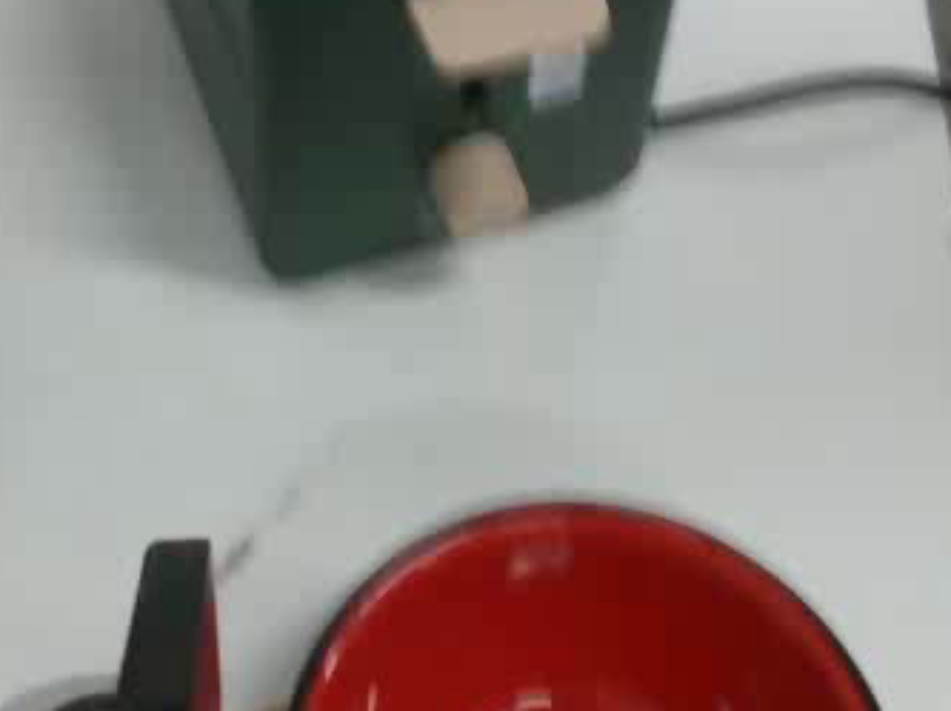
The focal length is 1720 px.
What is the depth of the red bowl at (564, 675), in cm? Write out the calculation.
Physical size ≈ 14.5 cm
Opposite edges: (296, 707), (845, 657)
Size in pixels = √((845 - 296)² + (707 - 657)²) = 551 px
Depth = focal length · physical size / size in pixels = 1720 · 14.5 / 551 = 45.3 cm
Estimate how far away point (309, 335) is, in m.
0.57
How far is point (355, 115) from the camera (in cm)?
49.5
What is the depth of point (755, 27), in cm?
62.6
